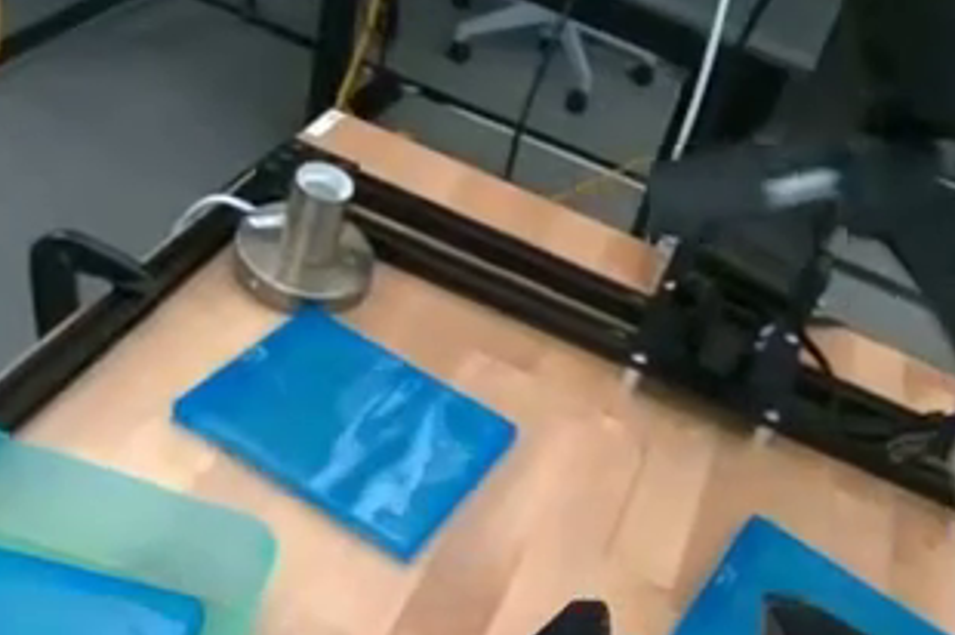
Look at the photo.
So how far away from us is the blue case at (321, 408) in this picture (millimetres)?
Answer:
648 millimeters
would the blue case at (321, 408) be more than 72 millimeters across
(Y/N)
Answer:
Y
